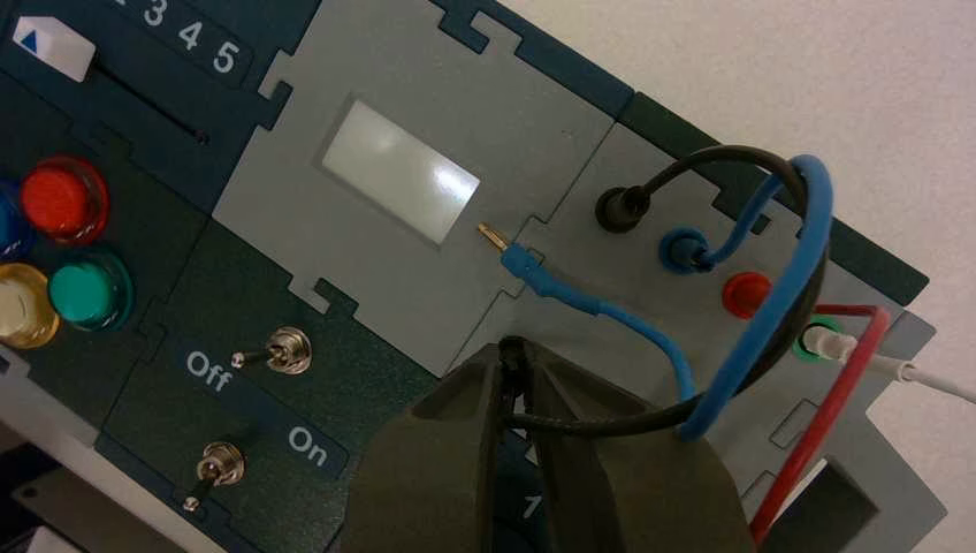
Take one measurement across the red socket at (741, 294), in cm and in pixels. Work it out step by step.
Real size ≈ 1.4 cm
Endpoints: (729, 312), (757, 273)
Size in the image = √((757 − 729)² + (312 − 273)²) = 48 px
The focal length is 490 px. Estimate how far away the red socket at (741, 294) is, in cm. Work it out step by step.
Depth = focal length × real size ÷ size in the image = 490 × 1.4 ÷ 48 = 14.3 cm
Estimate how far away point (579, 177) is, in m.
0.151
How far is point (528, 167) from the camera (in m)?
0.153
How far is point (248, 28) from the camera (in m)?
0.162
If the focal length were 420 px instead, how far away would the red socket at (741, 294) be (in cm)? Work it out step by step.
Depth = focal length × real size ÷ size in the image = 420 × 1.4 ÷ 48 = 12.2 cm
